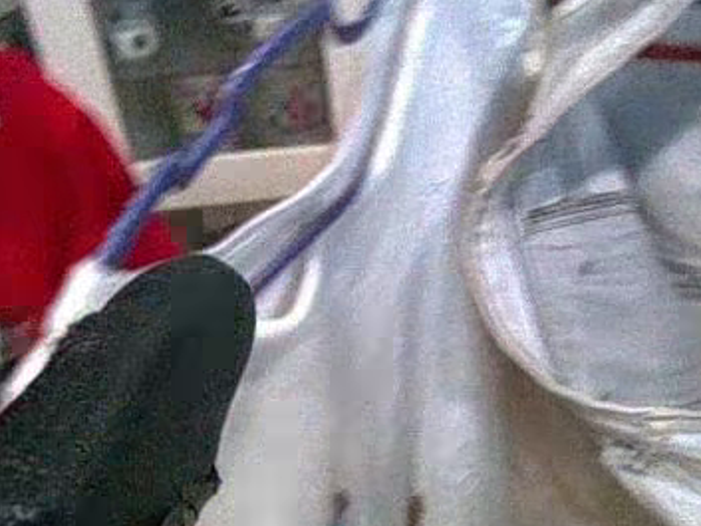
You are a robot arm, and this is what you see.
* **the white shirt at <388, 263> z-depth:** 34.1 cm
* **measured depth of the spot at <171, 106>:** 96.2 cm
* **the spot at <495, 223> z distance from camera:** 32.9 cm
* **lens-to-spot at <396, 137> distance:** 31.6 cm
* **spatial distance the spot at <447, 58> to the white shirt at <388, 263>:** 8.8 cm
